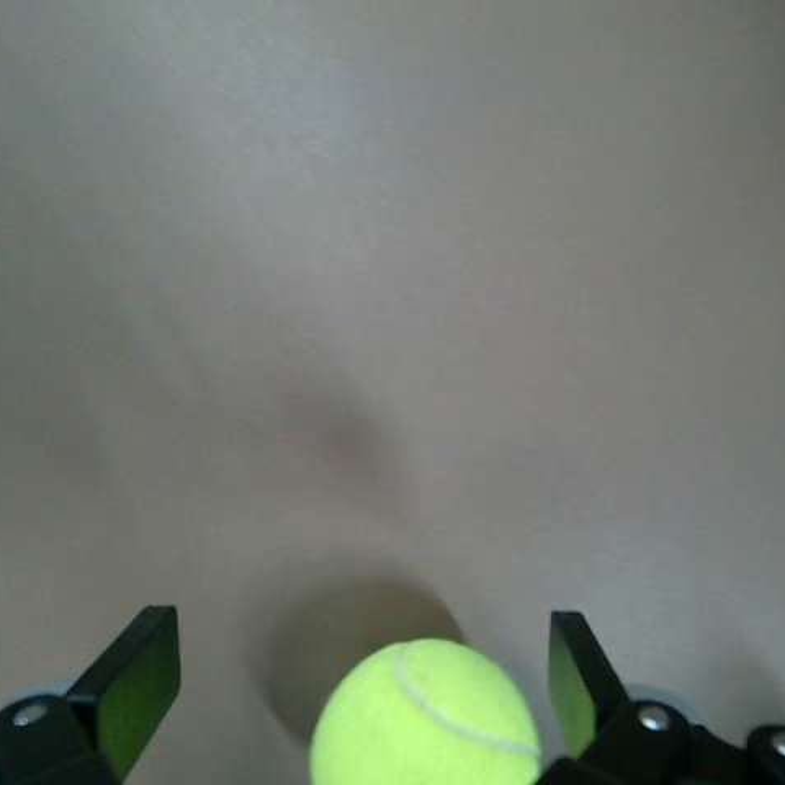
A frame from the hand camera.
shift to point the gripper at the yellow-green tennis ball - 1.5 centimeters right, then 1.6 centimeters down
